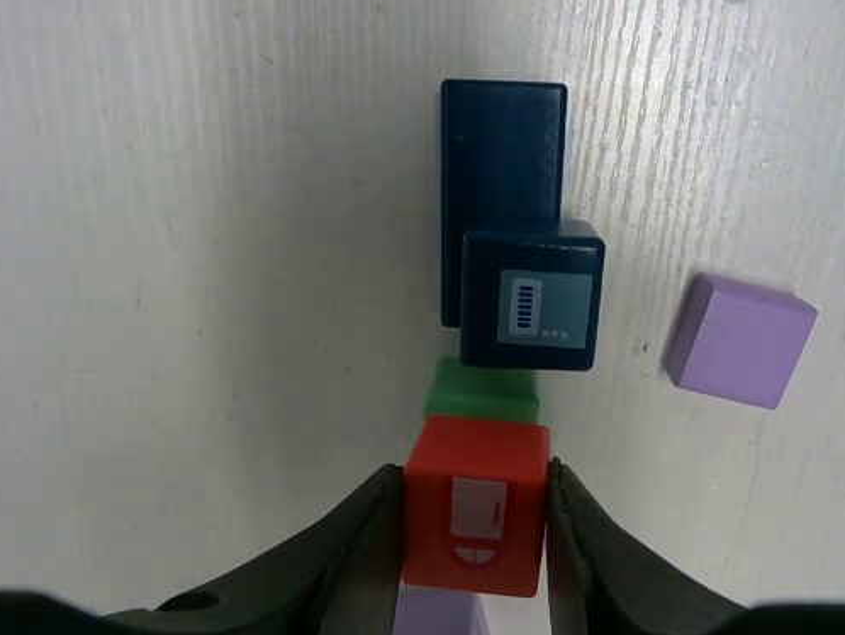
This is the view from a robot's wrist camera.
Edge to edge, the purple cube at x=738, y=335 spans 33 mm.
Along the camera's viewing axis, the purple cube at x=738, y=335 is 175 mm out.
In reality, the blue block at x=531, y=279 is 29 mm wide.
